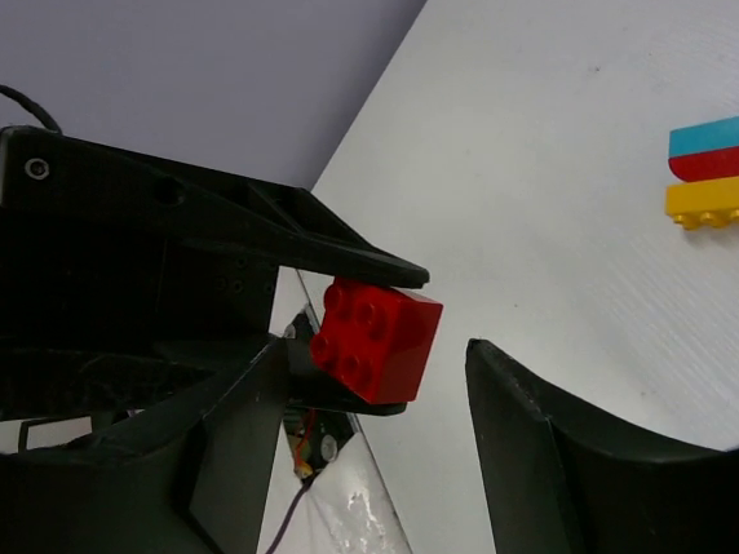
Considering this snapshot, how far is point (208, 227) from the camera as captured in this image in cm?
15.0

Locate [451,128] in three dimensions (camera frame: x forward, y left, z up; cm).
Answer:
(53.7, -8.7, 15.7)

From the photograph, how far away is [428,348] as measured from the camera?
14.9cm

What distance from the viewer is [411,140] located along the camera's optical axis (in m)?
0.587

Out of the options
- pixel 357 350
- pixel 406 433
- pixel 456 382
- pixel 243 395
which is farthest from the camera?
pixel 406 433

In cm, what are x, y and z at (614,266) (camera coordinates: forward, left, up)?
(37.1, -18.0, 0.8)

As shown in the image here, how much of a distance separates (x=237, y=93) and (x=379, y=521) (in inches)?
21.30

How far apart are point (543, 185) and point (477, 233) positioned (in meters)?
0.076

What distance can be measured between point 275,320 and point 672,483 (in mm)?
727

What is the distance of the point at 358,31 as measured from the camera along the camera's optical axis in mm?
667

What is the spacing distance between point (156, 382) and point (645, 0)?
445 mm

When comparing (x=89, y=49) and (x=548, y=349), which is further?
(x=89, y=49)

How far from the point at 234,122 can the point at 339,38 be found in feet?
0.585

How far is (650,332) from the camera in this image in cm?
34.3

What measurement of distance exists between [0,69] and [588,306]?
25.46 inches

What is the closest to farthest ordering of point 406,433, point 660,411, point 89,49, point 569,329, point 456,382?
point 660,411 → point 569,329 → point 456,382 → point 406,433 → point 89,49

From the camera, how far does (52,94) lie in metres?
0.589

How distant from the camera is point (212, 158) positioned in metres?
0.711

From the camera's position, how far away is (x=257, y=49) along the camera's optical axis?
638mm

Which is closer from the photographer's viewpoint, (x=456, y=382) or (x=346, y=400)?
(x=346, y=400)

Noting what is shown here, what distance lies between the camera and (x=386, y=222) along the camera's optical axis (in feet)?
1.939

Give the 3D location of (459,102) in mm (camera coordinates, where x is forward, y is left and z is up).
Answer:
(536, -95, 184)

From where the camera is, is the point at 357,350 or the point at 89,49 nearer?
the point at 357,350
